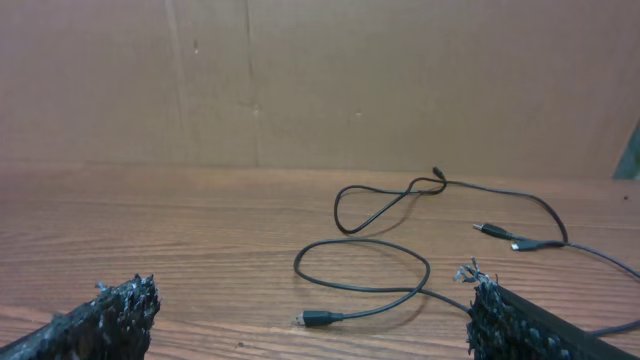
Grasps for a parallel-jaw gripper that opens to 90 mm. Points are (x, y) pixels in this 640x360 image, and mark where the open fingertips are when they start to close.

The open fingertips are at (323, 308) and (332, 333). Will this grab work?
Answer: Yes

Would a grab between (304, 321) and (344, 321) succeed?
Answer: No

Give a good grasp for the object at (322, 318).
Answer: [[326, 308], [329, 334]]

